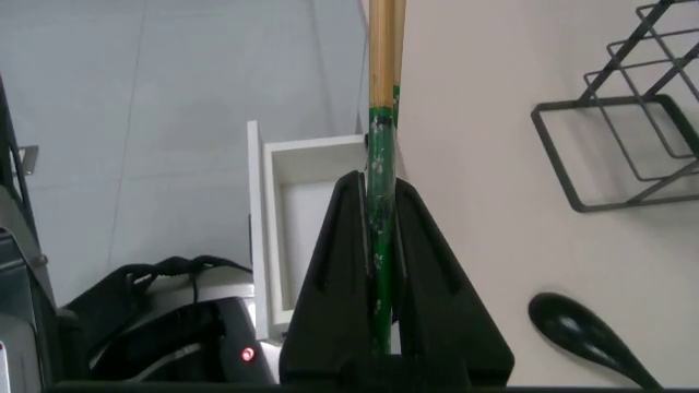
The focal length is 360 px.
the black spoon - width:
0.03 m
